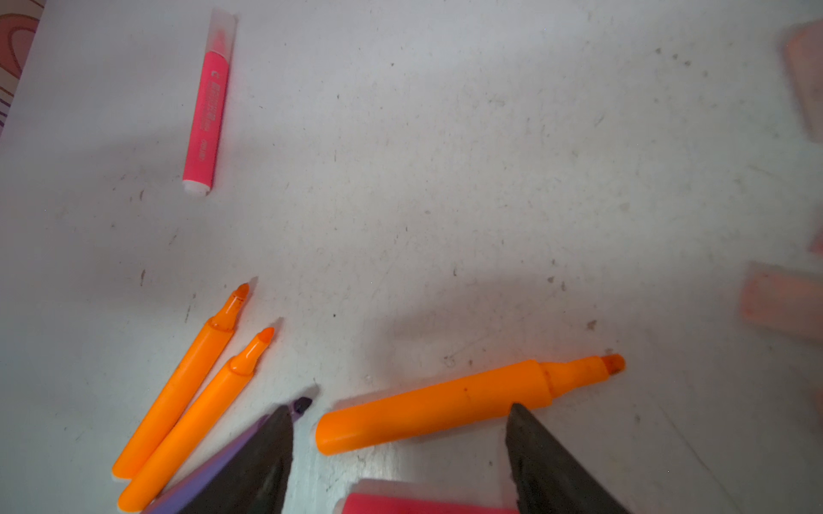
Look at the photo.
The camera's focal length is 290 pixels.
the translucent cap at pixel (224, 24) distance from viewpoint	8.8 in.
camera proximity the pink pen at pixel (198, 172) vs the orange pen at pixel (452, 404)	The orange pen.
